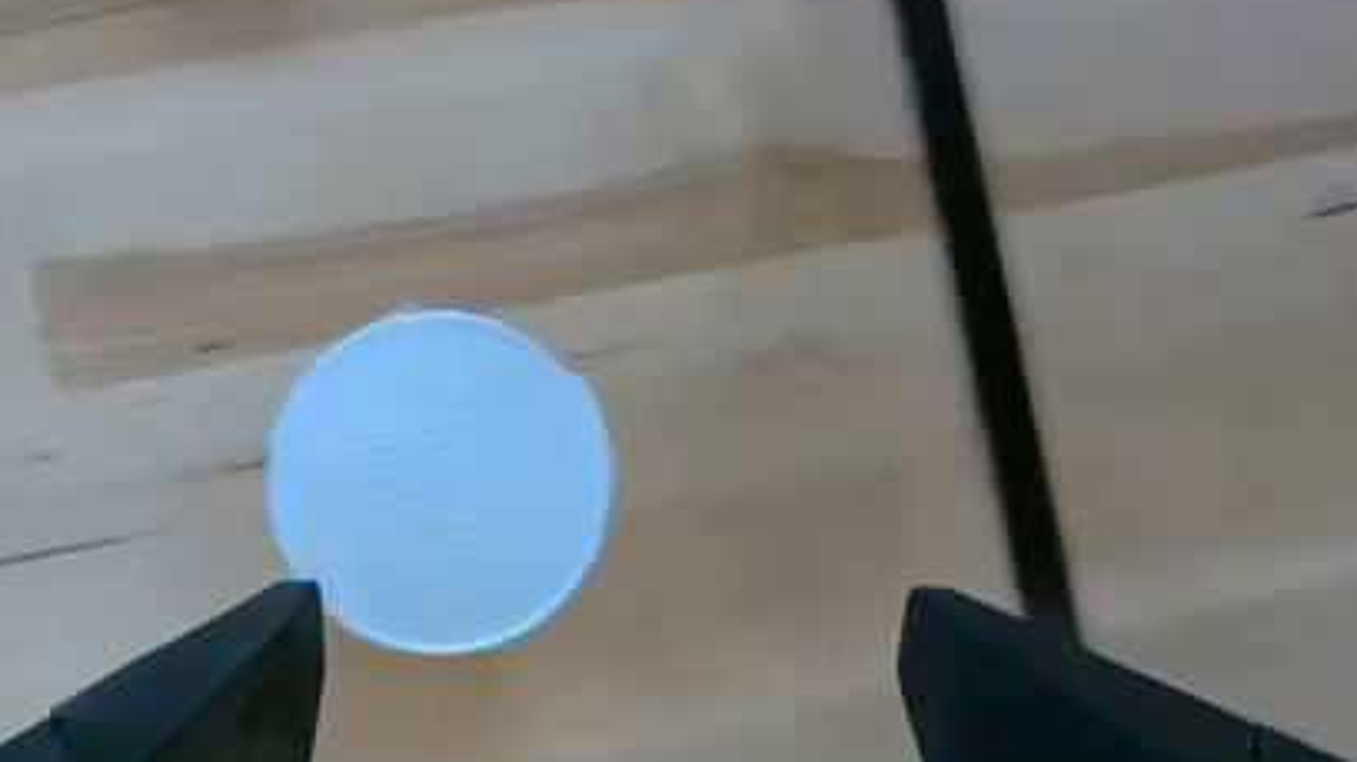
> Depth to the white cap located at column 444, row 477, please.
5.7 inches
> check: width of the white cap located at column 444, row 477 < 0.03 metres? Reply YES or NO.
NO
